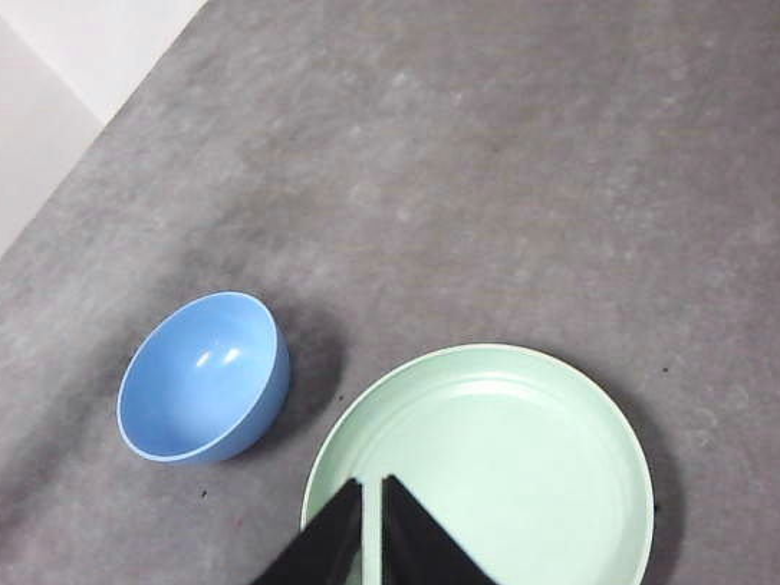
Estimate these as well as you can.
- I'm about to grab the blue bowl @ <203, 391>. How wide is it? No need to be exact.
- Around 13 centimetres, I'd say.
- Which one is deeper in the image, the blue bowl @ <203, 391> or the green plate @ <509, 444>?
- My answer is the blue bowl.
